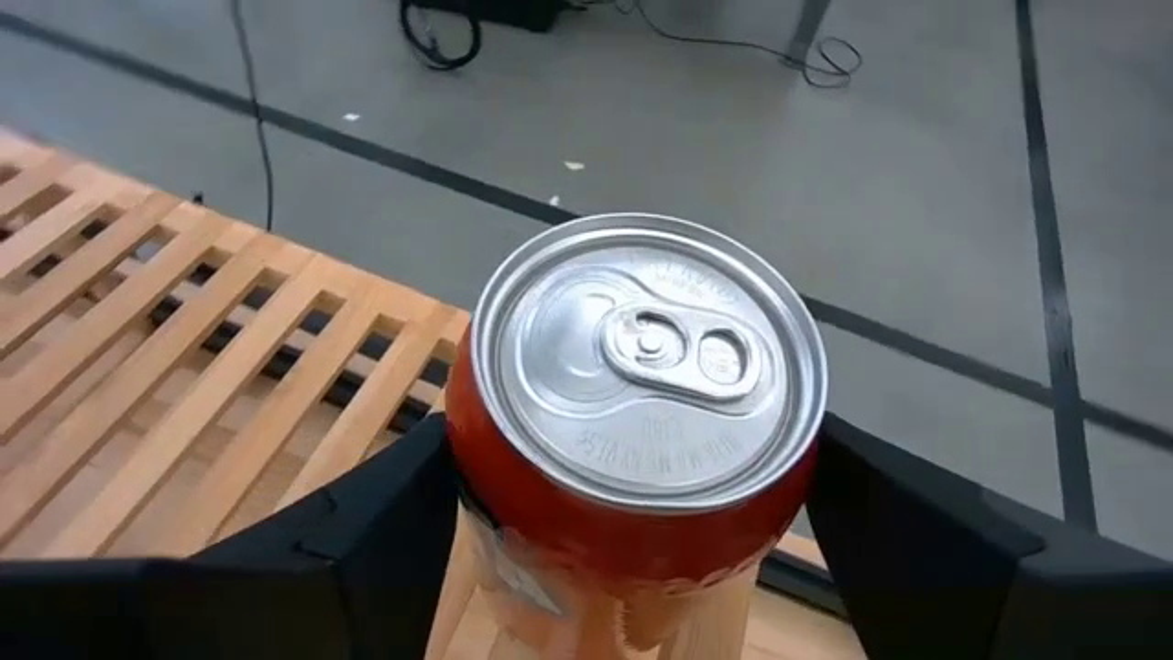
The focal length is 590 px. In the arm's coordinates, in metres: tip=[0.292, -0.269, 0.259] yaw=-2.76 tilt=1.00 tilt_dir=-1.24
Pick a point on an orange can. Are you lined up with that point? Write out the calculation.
Orange can: pixel (633, 367)
Spot straight below the gripper: (638, 433)
Error right in the picture ≈ -0.005 m
Error up in the picture ≈ -0.004 m
Picture right, in the arm's axes = (cos(yaw), sin(yaw)) = (cos(-2.76), sin(-2.76)) = (-0.928, -0.372)
Picture up, in the arm's axes = (-sin(yaw), cos(yaw)) = (0.372, -0.928)
Move = error right · picture right + error up · picture up = -0.005 · (-0.928, -0.372) + (-0.004) · (0.372, -0.928) = (0.003, 0.006) m
Target = tip + move = (0.292, -0.269) + (0.003, 0.006) = (0.295, -0.263) m
Distance to move = √(0.003² + 0.006²) = 0.007 m
Lined up (within 0.02 m)? 0.007 < 0.02, so yes
